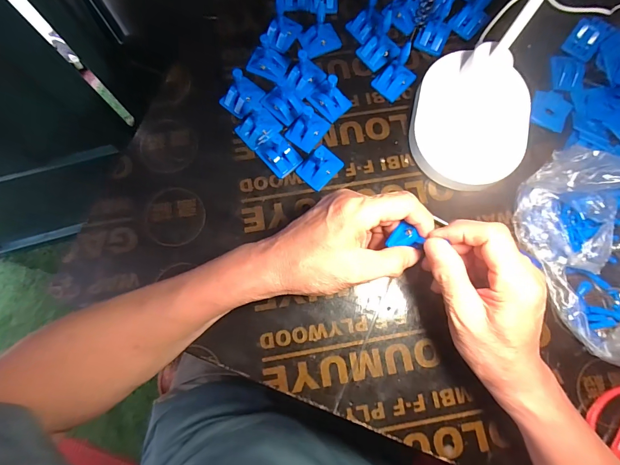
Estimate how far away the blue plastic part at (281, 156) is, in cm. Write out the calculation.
Edge pixels: (264, 137), (294, 170)
Real span ≈ 4.9 cm
Apparent span = √((294 - 264)² + (170 - 137)²) = 45 px
Focal length ≈ 340 px
Distance = focal length × real span / apparent span = 340 × 4.9 / 45 = 37.0 cm
